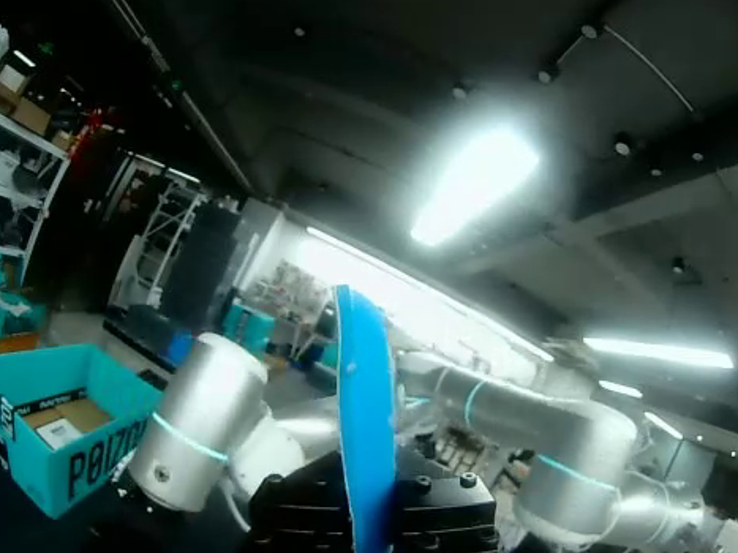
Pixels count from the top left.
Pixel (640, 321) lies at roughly 3.297 m from the camera.
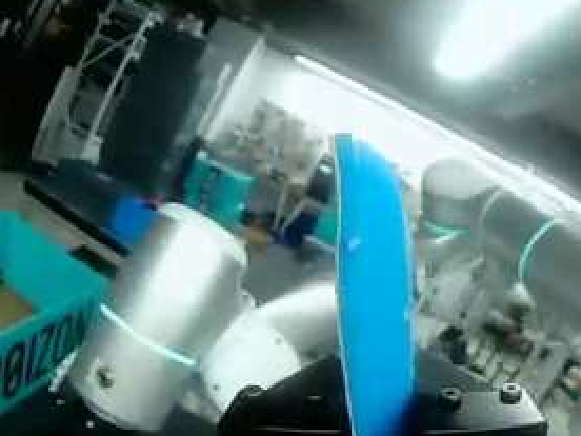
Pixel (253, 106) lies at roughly 5.617 m from the camera.
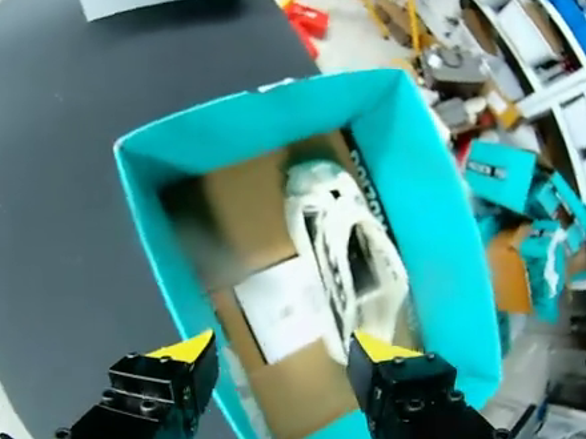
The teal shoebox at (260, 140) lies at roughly 0.309 m from the camera.
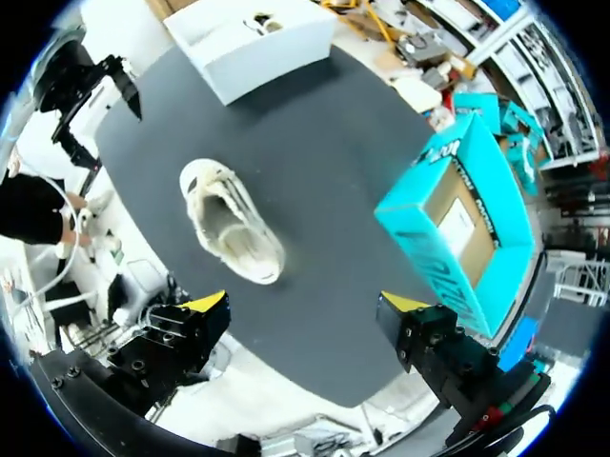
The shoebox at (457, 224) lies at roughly 0.401 m from the camera.
